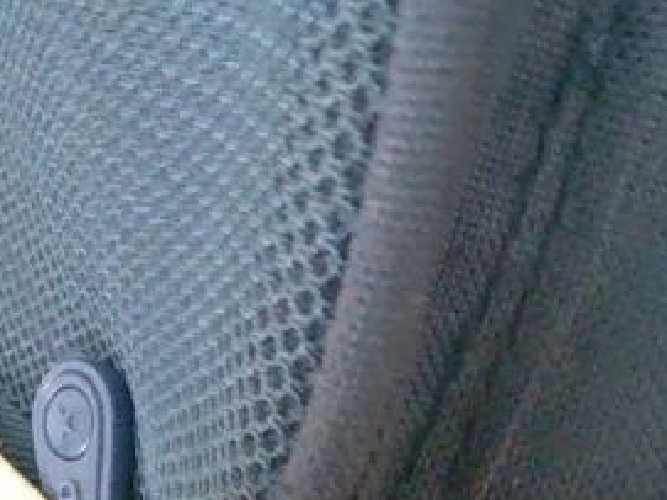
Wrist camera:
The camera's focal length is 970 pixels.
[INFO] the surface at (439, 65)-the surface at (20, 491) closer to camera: The surface at (439, 65).
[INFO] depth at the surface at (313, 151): 70 millimeters.
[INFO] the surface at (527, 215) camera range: 83 millimeters.
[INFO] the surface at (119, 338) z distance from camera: 90 millimeters.
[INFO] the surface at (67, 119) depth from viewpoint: 93 millimeters.
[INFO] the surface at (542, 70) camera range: 80 millimeters.
